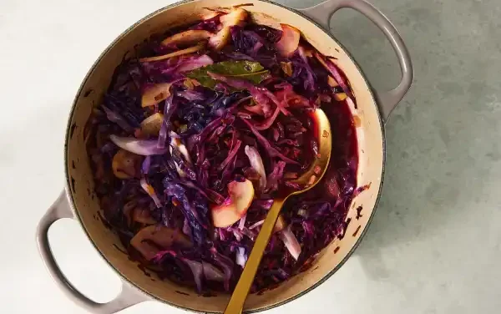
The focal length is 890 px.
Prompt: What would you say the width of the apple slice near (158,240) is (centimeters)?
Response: Roughly 2.5 cm

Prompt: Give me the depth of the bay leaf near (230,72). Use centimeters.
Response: Roughly 68.5 cm

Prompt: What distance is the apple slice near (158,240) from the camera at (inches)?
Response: Roughly 27.2 in

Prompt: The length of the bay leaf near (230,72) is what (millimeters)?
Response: Roughly 64 mm

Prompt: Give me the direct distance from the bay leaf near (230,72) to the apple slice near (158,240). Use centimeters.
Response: Roughly 14.2 cm

